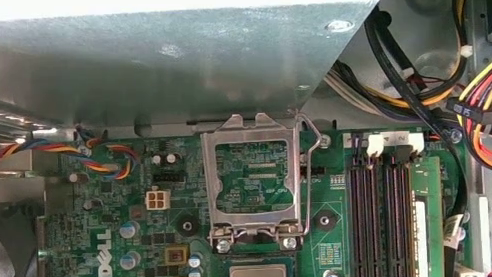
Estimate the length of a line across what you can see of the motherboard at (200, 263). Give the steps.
Real size ~ 20.7 cm
Edges: (46, 272), (442, 249)
Size in pixels = sqrt((442 - 46)**2 + (272 - 249)**2) = 397 px
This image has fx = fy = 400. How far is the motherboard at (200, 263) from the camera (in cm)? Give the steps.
Depth = focal length * real size / size in pixels = 400 * 20.7 / 397 = 20.9 cm
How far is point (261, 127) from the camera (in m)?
0.19
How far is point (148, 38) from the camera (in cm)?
9.5
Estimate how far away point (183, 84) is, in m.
0.14
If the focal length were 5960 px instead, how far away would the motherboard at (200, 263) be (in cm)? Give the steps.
Depth = focal length * real size / size in pixels = 5960 * 20.7 / 397 = 310.8 cm
